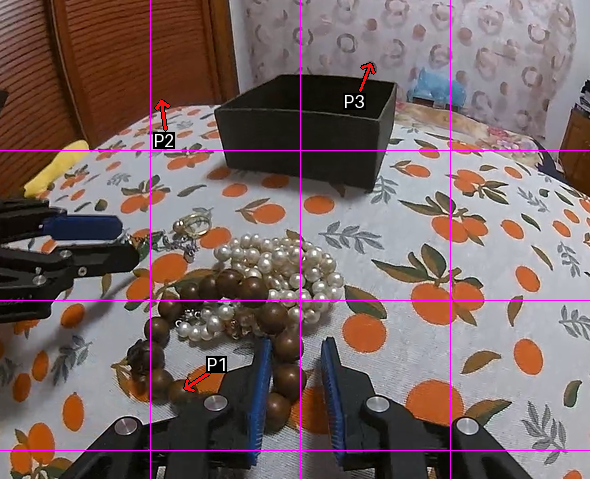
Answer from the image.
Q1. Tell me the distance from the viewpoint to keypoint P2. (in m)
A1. 0.995 metres

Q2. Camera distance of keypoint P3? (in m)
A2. 1.744 metres

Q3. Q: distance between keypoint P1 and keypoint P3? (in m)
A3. 2.154 metres

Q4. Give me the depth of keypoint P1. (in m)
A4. 0.107 metres

